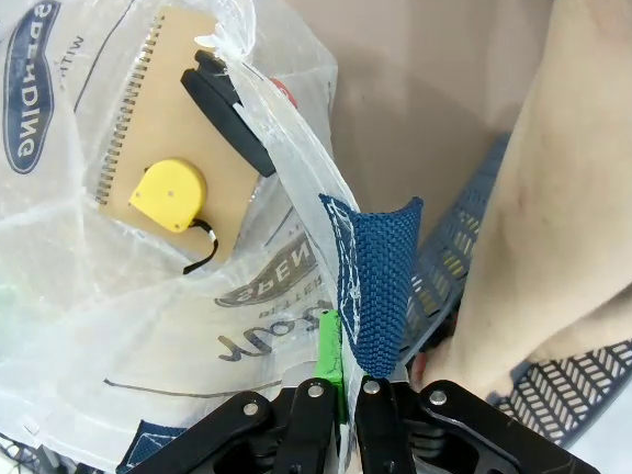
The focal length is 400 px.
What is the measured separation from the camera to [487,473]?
0.080m

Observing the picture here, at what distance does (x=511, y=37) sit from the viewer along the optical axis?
1.052 feet

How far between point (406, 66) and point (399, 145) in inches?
2.89

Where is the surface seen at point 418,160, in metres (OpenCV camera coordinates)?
(0.094, -0.070, 0.352)

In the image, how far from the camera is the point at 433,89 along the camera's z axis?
336 mm

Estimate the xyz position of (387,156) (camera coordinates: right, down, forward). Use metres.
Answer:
(0.065, -0.073, 0.351)

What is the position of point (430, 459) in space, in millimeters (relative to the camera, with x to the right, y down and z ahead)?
(32, 61, 95)

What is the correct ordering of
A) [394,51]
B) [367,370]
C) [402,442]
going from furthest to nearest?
[394,51]
[367,370]
[402,442]

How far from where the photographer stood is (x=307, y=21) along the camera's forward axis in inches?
12.72

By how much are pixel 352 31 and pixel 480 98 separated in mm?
132

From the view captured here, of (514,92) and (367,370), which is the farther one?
(514,92)

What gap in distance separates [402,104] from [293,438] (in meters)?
0.315

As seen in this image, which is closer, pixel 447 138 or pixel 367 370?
pixel 367 370

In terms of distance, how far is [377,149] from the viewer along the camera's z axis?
1.150 ft

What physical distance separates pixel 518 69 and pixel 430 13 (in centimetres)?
10.0

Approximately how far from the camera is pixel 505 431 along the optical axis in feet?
0.264

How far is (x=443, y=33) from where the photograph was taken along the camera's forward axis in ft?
1.060

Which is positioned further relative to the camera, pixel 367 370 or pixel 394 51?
pixel 394 51

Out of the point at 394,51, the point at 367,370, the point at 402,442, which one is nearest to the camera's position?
the point at 402,442

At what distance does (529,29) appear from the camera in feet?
1.041

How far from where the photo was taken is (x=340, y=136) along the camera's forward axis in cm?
34.7

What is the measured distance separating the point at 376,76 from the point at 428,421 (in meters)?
0.310

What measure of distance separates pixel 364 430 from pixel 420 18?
0.350 m
